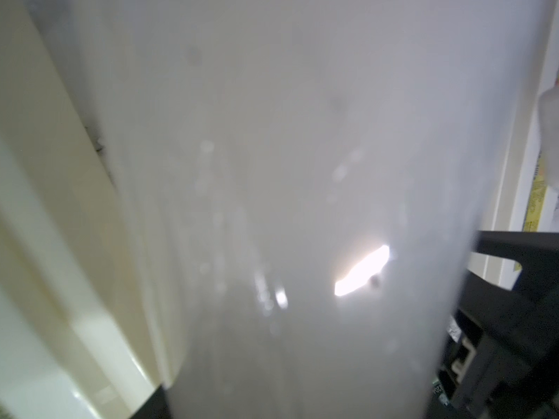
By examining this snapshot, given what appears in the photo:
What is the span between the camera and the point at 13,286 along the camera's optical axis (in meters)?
0.08

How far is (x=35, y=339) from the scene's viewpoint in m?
0.09

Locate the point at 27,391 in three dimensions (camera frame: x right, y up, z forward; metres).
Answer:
(-0.093, -0.063, 0.089)

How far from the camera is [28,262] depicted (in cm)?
8.4

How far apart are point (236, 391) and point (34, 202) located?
100mm

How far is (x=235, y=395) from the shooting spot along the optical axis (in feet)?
0.32

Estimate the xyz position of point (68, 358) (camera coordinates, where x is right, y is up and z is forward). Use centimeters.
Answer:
(-8.2, -5.4, 9.3)

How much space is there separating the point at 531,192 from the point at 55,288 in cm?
40.0

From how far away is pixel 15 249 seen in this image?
0.08 m

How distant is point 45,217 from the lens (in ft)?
0.28

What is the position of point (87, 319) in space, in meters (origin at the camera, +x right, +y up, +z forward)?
(-0.077, -0.042, 0.097)

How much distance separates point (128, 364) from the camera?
4.27 inches

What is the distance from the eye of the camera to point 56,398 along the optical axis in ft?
0.31

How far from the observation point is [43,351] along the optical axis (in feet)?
0.29

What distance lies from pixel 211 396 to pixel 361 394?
76mm
